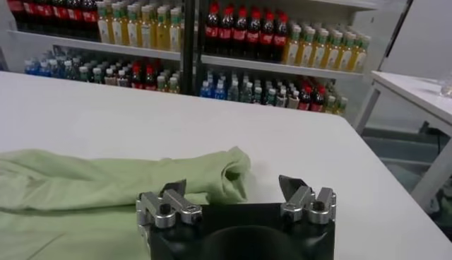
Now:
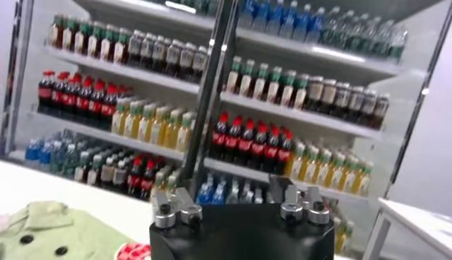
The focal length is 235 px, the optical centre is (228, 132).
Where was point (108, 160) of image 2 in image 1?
[108, 70]
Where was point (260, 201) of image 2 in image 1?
[260, 89]
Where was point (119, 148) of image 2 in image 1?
[114, 59]
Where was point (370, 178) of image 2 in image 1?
[366, 53]
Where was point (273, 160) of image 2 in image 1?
[269, 47]
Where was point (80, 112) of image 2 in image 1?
[62, 24]
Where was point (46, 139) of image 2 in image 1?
[40, 59]
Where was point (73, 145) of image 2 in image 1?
[69, 62]
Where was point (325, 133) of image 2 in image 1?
[323, 11]
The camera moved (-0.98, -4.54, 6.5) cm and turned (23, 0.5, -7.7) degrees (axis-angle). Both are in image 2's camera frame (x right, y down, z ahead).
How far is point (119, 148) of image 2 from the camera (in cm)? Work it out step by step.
In image 1: (114, 59)
Lens distortion: small
With the camera's turn undone = (114, 59) rotated by (-23, -0.5, 7.7) degrees = (122, 141)
Disparity in y = 141 - 148 = -7 px, too small to triangulate
Estimated depth: about 150.2 cm
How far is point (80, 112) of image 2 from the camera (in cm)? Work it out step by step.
In image 1: (62, 24)
Lens distortion: small
With the camera's turn undone = (62, 24) rotated by (-23, -0.5, 7.7) degrees = (85, 106)
Disparity in y = 106 - 112 = -6 px, too small to triangulate
Estimated depth: about 127.1 cm
